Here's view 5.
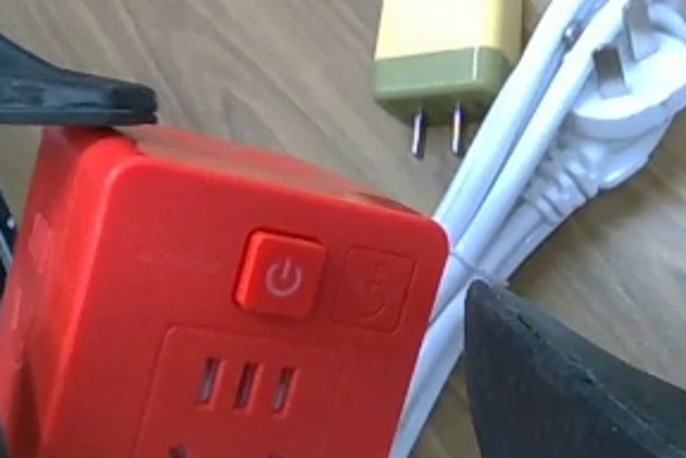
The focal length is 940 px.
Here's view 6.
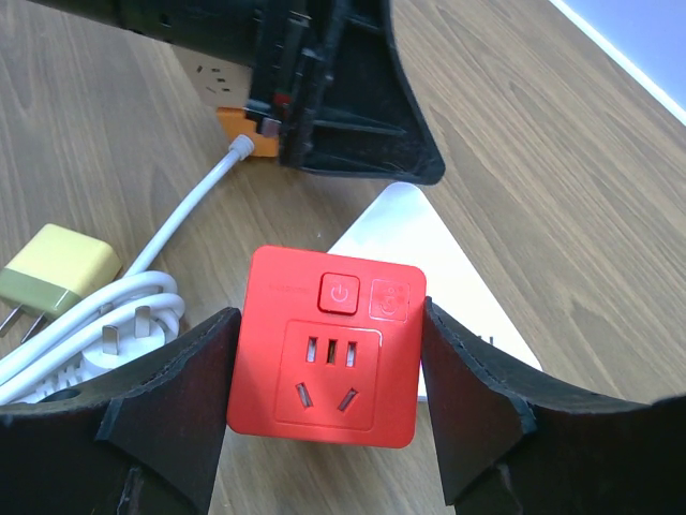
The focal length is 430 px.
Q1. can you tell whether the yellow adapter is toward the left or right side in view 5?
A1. right

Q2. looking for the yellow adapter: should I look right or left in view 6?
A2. left

